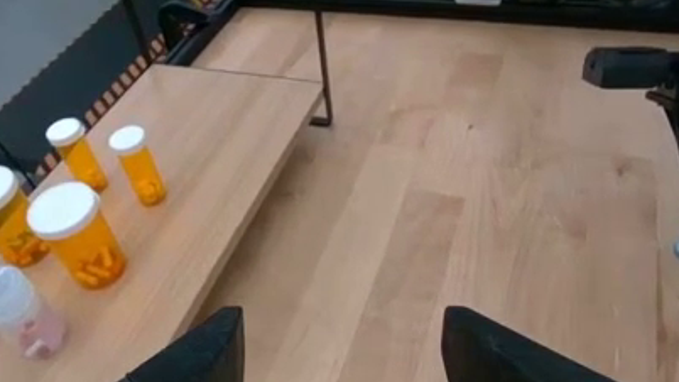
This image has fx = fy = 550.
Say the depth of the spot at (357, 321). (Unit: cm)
roughly 38.6 cm
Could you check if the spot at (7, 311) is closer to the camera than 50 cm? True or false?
true
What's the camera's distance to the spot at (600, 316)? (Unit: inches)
roughly 14.8 in
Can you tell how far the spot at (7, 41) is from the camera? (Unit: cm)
roughly 262.0 cm
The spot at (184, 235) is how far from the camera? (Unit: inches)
roughly 15.7 in
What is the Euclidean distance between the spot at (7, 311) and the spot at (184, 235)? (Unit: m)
roughly 0.133 m
